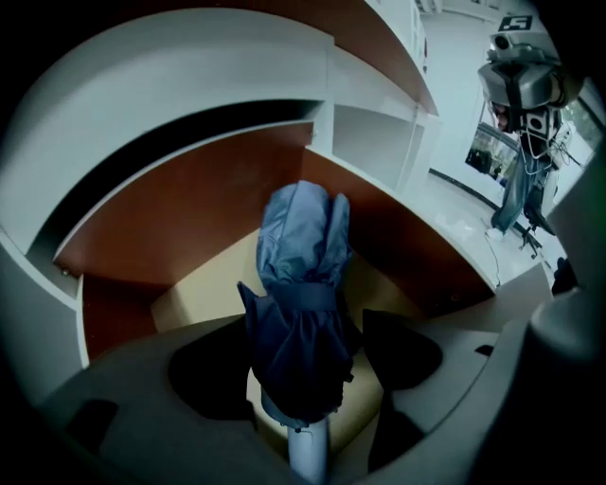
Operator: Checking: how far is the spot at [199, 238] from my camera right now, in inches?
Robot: 5.5 inches.
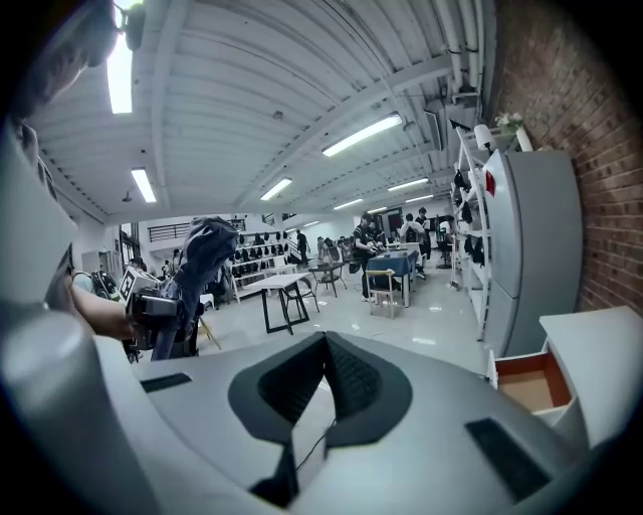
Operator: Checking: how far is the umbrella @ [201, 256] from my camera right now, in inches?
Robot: 8.5 inches.
